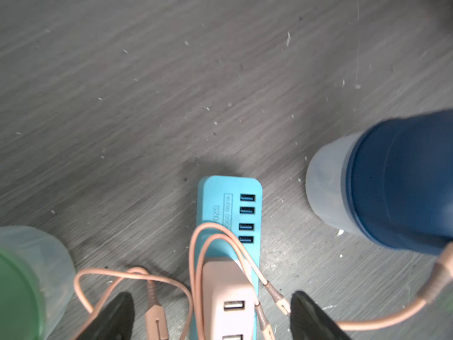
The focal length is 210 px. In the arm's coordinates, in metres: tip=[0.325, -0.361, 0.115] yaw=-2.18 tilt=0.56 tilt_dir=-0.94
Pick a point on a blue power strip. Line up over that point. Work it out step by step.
Blue power strip: pixel (230, 196)
Where the gripper would land: (196, 274)
Error right in the image: about 0.030 m
Error up in the image: about 0.045 m
Image right, in the arm's axes = (cos(yaw), sin(yaw)) = (cos(-2.18), sin(-2.18)) = (-0.572, -0.820)
Image up, in the arm's axes = (-sin(yaw), cos(yaw)) = (0.820, -0.572)
Move = error right * image right + error up * image up = 0.030 * (-0.572, -0.820) + 0.045 * (0.820, -0.572) = (0.020, -0.050) m
New position = tip + move = (0.325, -0.361) + (0.020, -0.050) = (0.345, -0.411) m
Length of the move = sqrt(0.020^2 + (-0.050)^2) = 0.054 m
Lined up already (within 0.02 m)? 0.054 >= 0.02, so no
